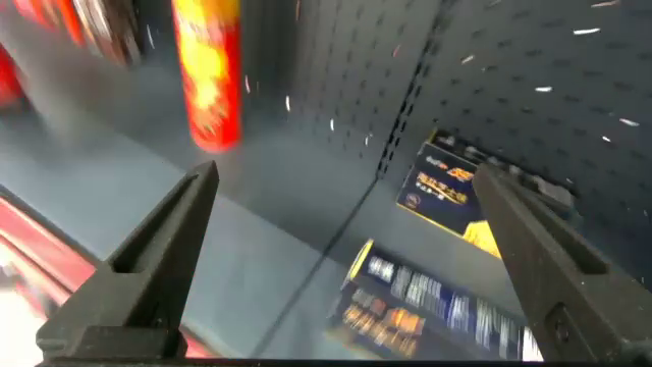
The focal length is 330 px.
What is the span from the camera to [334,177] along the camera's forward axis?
43.6cm

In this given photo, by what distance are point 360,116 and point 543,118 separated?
195 millimetres

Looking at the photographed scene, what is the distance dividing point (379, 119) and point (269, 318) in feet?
0.838

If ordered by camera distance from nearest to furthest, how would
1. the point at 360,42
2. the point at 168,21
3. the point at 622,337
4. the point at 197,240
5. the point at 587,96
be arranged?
the point at 622,337, the point at 197,240, the point at 587,96, the point at 360,42, the point at 168,21

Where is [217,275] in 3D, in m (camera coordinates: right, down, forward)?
(-0.104, 0.090, 0.323)

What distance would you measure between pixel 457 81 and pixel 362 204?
6.90 inches

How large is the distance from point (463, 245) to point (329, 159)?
0.656ft

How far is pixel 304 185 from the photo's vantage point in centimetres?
41.9

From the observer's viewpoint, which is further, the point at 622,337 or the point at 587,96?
the point at 587,96

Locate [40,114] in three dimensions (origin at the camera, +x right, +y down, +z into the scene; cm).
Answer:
(-36.7, -8.8, 42.6)

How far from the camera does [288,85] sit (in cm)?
44.7

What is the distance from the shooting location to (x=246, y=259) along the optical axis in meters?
0.340

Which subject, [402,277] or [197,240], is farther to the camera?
[402,277]

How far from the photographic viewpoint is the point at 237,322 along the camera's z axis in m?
0.298

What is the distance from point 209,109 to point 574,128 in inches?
15.16

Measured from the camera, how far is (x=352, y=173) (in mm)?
446

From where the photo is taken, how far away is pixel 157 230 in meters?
0.088

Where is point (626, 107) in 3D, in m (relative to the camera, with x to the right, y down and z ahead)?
(0.257, -0.064, 0.282)

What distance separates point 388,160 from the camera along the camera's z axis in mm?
435

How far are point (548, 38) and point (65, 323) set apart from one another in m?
0.357

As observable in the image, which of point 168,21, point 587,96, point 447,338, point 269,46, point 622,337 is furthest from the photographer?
point 168,21

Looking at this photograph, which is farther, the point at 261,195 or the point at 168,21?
the point at 168,21

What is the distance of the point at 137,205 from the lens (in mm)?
361
